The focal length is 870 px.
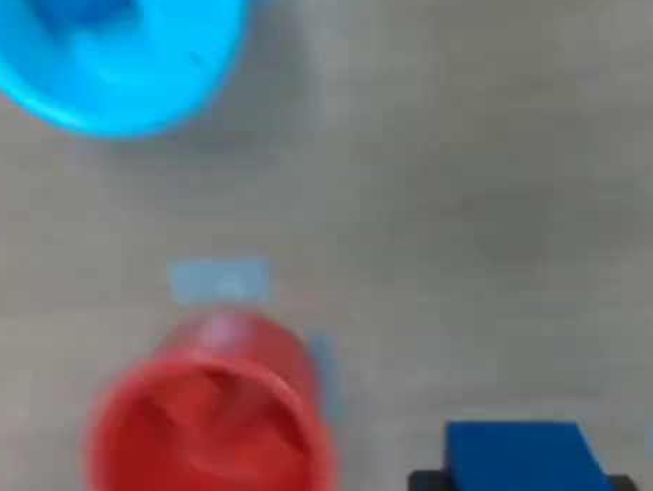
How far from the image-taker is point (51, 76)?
33.0 centimetres

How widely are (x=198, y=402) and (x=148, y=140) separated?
0.393 feet

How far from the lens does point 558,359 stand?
0.39 meters

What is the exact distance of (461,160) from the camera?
373 millimetres

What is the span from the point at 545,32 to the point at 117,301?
22.2cm

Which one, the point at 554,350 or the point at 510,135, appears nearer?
the point at 510,135

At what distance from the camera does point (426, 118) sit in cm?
37.0

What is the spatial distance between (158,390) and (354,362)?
8.8 cm

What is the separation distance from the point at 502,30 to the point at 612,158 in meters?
0.07

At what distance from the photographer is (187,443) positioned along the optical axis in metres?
0.40

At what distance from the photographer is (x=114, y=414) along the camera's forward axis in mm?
328

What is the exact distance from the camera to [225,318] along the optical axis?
38.6cm

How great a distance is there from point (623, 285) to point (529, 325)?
0.146 ft

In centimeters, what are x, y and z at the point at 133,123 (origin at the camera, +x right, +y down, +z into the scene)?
(-6.7, -4.3, 30.3)

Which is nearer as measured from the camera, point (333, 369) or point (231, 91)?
point (231, 91)

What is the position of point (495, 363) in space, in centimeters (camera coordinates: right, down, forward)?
(7.7, 5.4, 39.6)

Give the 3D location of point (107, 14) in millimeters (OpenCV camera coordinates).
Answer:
(-90, -95, 359)

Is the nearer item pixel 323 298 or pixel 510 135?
pixel 510 135

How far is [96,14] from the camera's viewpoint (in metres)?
0.36

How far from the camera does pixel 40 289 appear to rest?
40.0cm

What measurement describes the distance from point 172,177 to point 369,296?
4.02 inches
